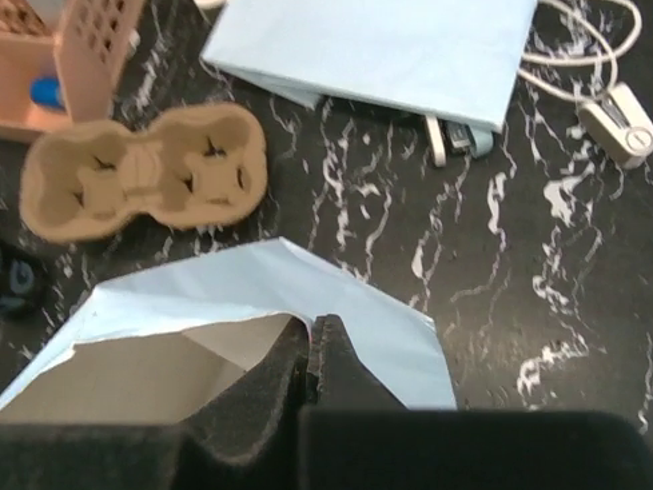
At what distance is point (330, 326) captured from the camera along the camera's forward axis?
5.27 inches

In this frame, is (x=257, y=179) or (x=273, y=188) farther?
(x=273, y=188)

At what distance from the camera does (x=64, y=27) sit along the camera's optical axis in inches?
19.39

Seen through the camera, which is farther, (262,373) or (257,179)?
(257,179)

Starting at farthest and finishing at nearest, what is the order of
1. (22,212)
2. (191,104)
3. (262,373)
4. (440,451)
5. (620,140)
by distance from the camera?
(191,104) > (22,212) > (620,140) > (262,373) > (440,451)

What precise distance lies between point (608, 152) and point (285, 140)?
0.280 metres

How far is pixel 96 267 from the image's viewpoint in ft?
1.743

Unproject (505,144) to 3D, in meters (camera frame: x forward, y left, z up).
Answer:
(0.499, -0.155, 0.087)

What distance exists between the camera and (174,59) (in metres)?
0.573

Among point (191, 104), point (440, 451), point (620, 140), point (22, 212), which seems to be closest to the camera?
point (440, 451)

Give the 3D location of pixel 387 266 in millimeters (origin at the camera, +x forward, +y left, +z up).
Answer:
(489, -52, -18)

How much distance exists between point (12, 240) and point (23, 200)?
0.222 ft

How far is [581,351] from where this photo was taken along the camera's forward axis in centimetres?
44.7

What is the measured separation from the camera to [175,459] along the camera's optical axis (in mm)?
39

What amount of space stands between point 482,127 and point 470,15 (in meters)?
0.105

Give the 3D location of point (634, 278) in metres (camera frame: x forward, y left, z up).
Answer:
(0.454, -0.247, -0.027)

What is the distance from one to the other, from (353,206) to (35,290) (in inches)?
11.39

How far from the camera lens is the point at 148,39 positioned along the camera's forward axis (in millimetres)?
584

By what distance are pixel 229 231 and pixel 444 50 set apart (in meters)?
0.242

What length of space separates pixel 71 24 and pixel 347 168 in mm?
266

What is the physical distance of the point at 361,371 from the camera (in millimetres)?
104

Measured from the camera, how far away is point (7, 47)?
51.2cm

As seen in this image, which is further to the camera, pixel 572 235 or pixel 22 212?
pixel 22 212
